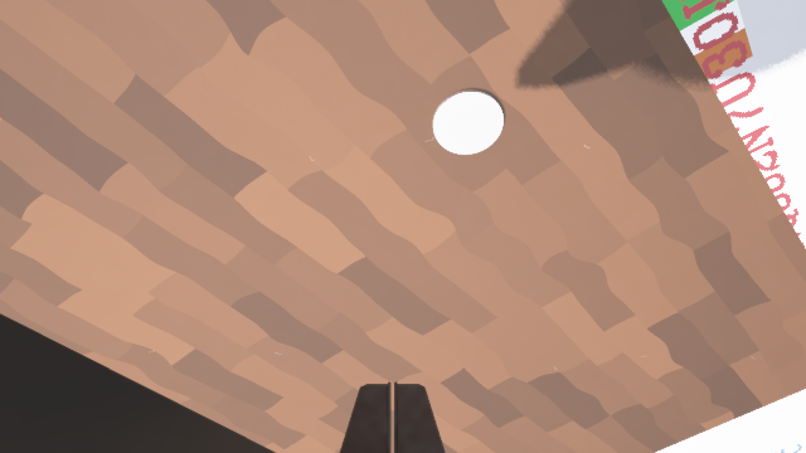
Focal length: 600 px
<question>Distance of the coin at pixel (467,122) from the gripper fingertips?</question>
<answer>Looks like 0.110 meters.</answer>
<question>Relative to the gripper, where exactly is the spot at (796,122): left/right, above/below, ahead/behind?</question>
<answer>The fingertips need to go 0.147 meters to the right, 0.018 meters up and 0.111 meters forward.</answer>
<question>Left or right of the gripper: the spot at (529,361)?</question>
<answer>I'm going with right.</answer>
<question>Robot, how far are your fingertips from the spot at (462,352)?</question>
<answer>The gap is 0.164 meters.</answer>
